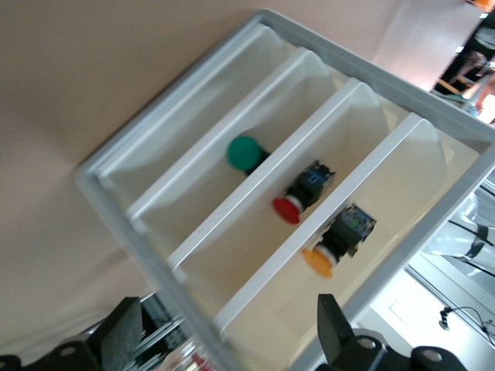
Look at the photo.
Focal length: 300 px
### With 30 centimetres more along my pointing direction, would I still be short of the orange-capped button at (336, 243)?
no

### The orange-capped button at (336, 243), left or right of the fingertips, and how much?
10.1 centimetres to the right

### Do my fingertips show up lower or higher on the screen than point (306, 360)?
higher

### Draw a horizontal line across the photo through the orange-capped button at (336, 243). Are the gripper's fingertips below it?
yes

